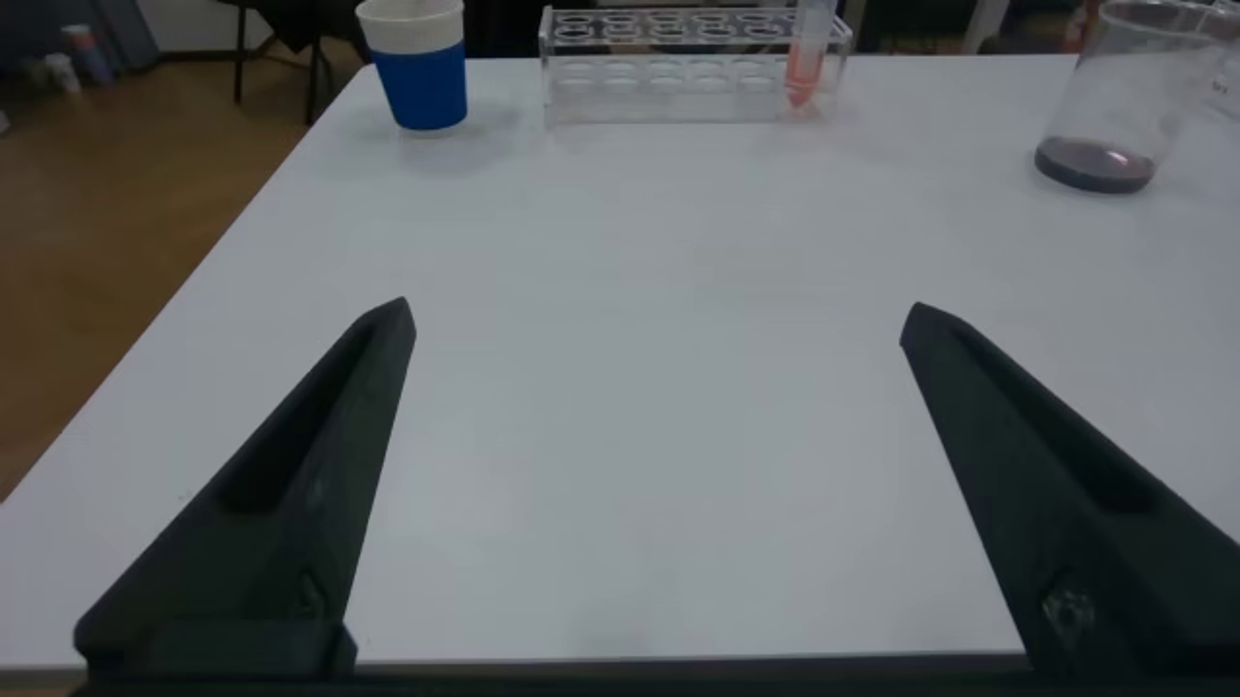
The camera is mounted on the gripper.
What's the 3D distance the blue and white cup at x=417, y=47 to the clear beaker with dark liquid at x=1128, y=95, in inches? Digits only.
18.4

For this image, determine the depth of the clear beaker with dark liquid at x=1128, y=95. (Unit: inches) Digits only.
15.2

